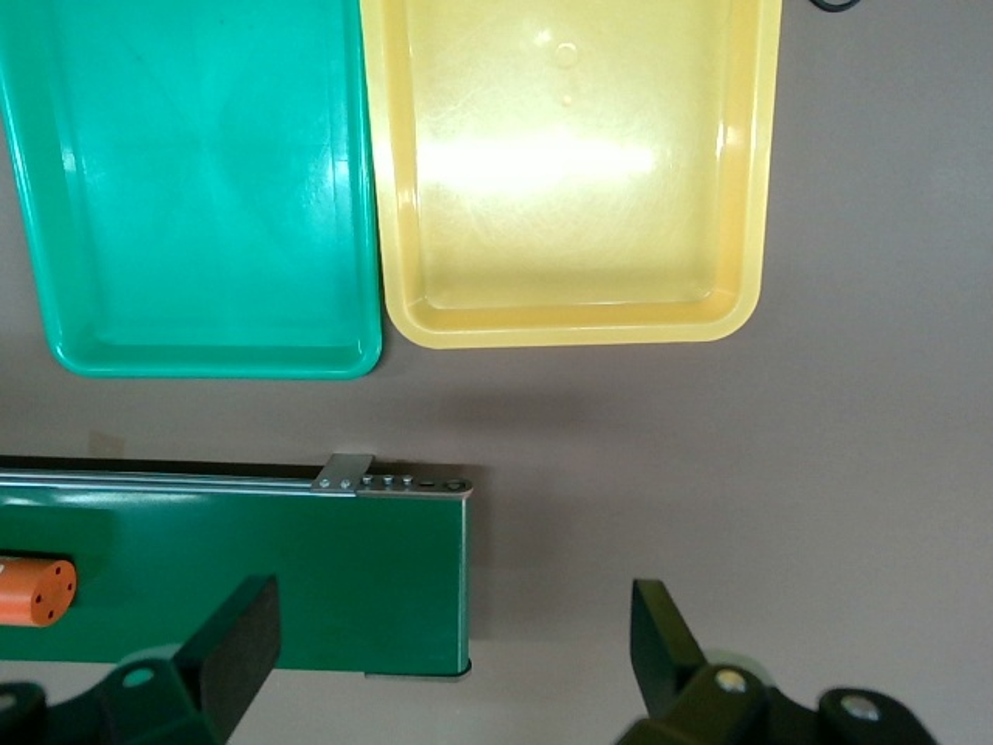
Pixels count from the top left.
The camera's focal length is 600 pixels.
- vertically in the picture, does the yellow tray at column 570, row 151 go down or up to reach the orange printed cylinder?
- Down.
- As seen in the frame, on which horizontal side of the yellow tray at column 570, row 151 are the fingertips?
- Left.
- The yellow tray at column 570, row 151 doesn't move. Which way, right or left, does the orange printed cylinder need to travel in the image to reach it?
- Right.
